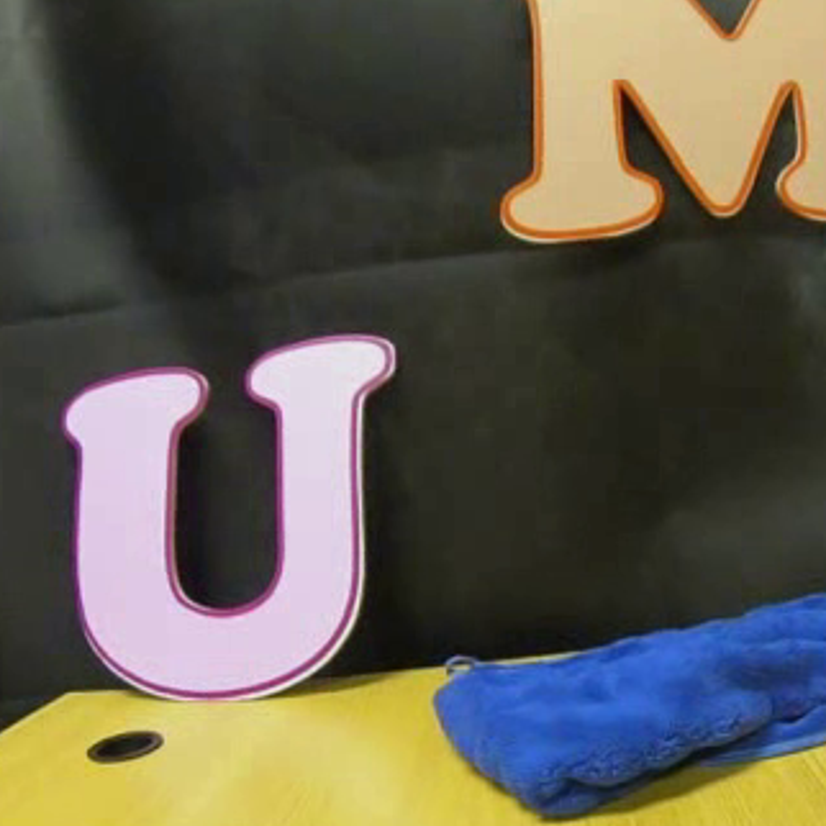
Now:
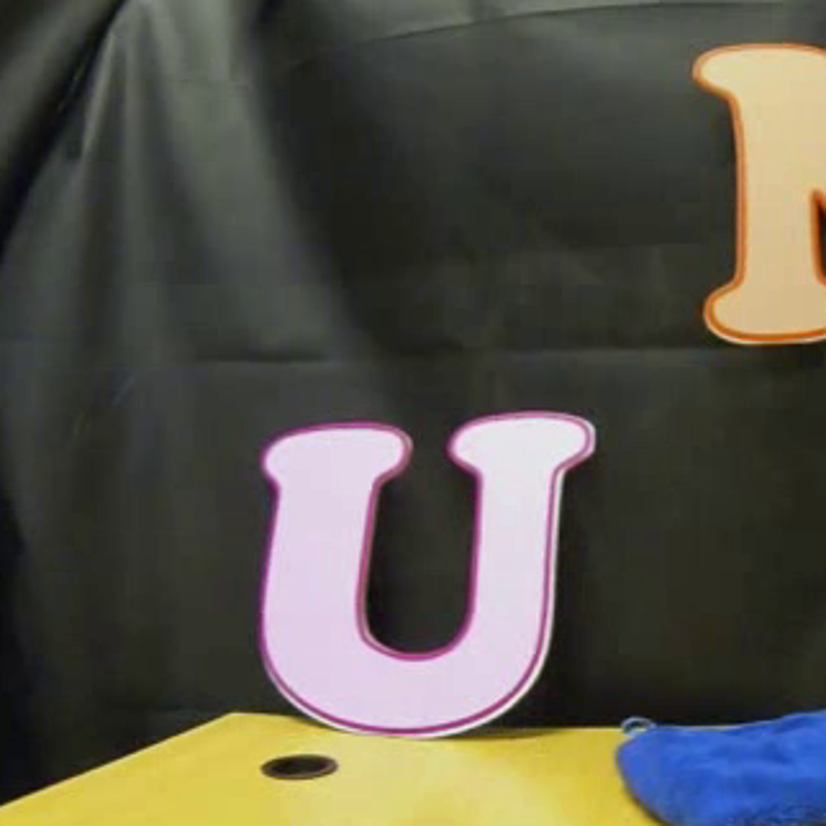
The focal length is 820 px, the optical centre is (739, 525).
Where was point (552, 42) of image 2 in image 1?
out of view
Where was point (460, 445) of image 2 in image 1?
[257, 379]
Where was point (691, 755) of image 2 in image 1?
[507, 698]
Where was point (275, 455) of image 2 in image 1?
[74, 413]
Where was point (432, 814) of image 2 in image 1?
[256, 783]
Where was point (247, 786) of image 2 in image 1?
[81, 770]
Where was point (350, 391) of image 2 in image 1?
[144, 337]
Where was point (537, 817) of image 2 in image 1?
[359, 778]
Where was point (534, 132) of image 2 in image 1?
[322, 43]
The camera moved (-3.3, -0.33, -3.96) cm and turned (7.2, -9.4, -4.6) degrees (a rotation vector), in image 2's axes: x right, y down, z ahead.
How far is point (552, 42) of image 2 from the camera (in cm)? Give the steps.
Same point in image 1: out of view, so can't triangulate
Depth by eye ≈ 61.9 cm
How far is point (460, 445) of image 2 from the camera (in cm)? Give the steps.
Same point in image 1: (257, 379)
Lens distortion: too large to triangulate
Depth by eye ≈ 62.0 cm
